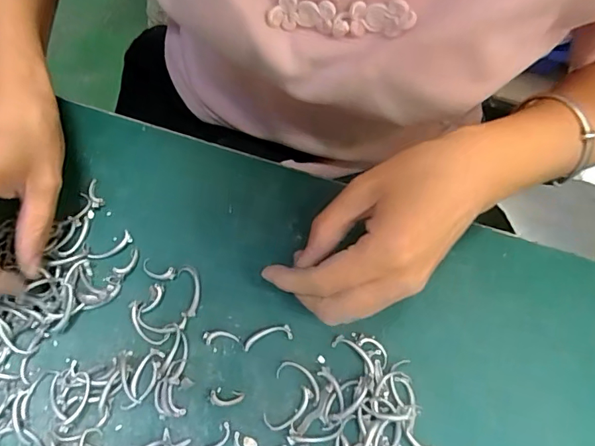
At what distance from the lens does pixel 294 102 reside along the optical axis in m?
0.342

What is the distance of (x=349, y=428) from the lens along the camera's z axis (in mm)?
265

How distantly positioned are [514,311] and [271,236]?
0.513 ft

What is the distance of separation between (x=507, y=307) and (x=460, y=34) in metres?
0.166

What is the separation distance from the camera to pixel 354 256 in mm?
221

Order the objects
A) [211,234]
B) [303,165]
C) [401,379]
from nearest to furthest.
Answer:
[401,379] < [211,234] < [303,165]

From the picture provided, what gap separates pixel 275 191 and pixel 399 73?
113mm

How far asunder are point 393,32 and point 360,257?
0.375ft

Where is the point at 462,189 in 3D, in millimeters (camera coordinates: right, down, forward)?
(85, -18, 241)

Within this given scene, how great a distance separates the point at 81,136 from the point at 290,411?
22.5 cm

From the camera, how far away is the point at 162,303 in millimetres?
280

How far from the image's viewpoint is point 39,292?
0.270m

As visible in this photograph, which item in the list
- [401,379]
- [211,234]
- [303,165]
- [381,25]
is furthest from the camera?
[303,165]

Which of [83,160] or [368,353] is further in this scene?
[83,160]

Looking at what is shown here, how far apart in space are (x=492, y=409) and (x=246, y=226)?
0.181 m

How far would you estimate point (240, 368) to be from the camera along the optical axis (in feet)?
0.894

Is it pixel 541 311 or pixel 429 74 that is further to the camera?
pixel 541 311

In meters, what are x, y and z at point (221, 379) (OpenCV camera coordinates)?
(-0.045, 0.091, 0.270)

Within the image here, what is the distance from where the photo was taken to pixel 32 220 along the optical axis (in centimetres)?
25.4

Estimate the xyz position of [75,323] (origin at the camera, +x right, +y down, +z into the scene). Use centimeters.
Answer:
(-13.5, 6.0, 27.5)

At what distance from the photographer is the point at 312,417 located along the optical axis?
0.263 m

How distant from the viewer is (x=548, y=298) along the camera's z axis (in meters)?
0.291
